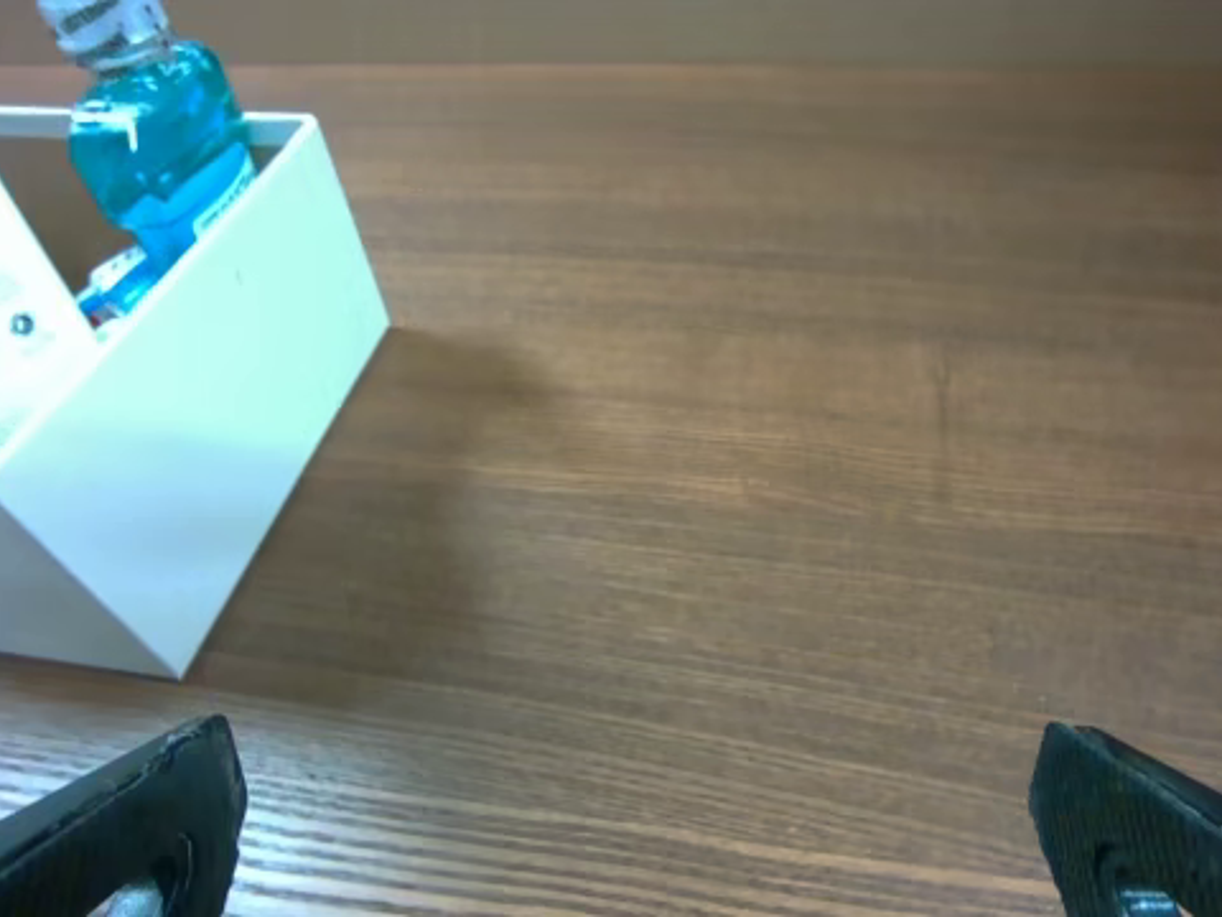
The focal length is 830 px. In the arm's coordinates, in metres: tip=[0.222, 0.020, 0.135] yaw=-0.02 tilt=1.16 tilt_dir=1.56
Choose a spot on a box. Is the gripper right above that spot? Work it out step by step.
Box: pixel (64, 556)
Spot straight below the gripper: below the picture
Offset right in the picture ≈ -0.162 m
Offset up in the picture ≈ 0.089 m
Picture right, in the arm's axes = (cos(yaw), sin(yaw)) = (cos(-0.02), sin(-0.02)) = (1.000, -0.020)
Picture up, in the arm's axes = (-sin(yaw), cos(yaw)) = (0.020, 1.000)
Move = offset right · picture right + offset up · picture up = -0.162 · (1.000, -0.020) + 0.089 · (0.020, 1.000) = (-0.160, 0.092) m
Goal = tip + move = (0.222, 0.020) + (-0.160, 0.092) = (0.062, 0.112) m
Distance to move = √((-0.160)² + 0.092²) = 0.185 m
Lined up (within 0.02 m)? 0.185 ≥ 0.02, so no
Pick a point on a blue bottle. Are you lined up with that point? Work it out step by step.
Blue bottle: pixel (161, 136)
Spot straight below the gripper: below the picture
Offset right in the picture ≈ -0.159 m
Offset up in the picture ≈ 0.212 m
Picture right, in the arm's axes = (cos(yaw), sin(yaw)) = (cos(-0.02), sin(-0.02)) = (1.000, -0.020)
Picture up, in the arm's axes = (-sin(yaw), cos(yaw)) = (0.020, 1.000)
Move = offset right · picture right + offset up · picture up = -0.159 · (1.000, -0.020) + 0.212 · (0.020, 1.000) = (-0.155, 0.215) m
Goal = tip + move = (0.222, 0.020) + (-0.155, 0.215) = (0.067, 0.235) m
Distance to move = √((-0.155)² + 0.215²) = 0.265 m
Lined up (within 0.02 m)? 0.265 ≥ 0.02, so no
